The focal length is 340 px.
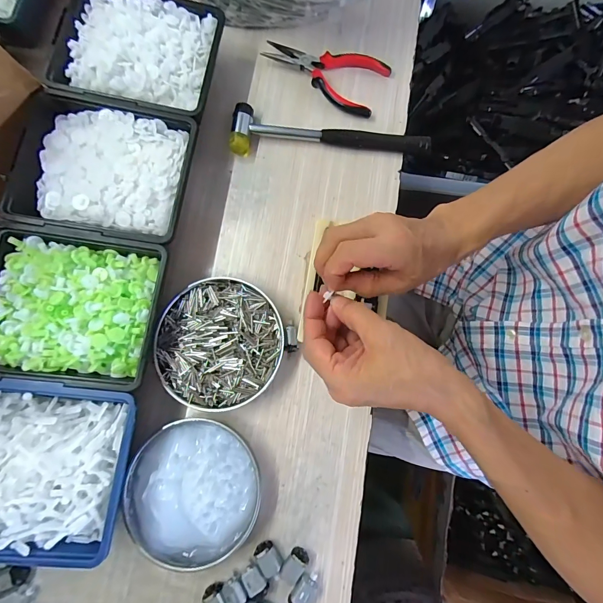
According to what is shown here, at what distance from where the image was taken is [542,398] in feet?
1.089

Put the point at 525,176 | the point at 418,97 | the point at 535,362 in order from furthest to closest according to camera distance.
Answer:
the point at 418,97 → the point at 535,362 → the point at 525,176

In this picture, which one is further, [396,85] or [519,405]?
[396,85]

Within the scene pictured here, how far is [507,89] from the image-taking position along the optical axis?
1.594ft

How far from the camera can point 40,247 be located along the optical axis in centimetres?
36.2

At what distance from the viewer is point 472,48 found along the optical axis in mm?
502

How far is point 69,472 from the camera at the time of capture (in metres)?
0.330

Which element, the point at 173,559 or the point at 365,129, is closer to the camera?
the point at 173,559

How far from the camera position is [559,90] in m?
0.460

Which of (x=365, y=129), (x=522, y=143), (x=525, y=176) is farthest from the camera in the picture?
(x=522, y=143)

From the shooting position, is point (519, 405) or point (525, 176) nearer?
point (525, 176)

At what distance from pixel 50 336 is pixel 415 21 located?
0.572 meters

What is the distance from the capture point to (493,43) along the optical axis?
1.610 ft

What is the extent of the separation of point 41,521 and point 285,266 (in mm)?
318

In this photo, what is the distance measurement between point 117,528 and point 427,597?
0.518m

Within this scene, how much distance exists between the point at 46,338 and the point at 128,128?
0.227 metres

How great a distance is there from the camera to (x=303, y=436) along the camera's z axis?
0.370m

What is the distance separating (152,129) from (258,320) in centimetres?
23.6

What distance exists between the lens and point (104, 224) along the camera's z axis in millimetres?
371

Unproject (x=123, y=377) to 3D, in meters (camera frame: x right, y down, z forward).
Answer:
(-0.170, 0.072, 0.353)

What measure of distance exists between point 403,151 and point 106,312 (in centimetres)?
36.9

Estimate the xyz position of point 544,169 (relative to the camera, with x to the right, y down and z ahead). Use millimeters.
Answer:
(222, -121, 290)

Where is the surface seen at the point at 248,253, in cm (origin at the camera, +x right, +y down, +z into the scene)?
(-6.1, -5.8, 41.2)
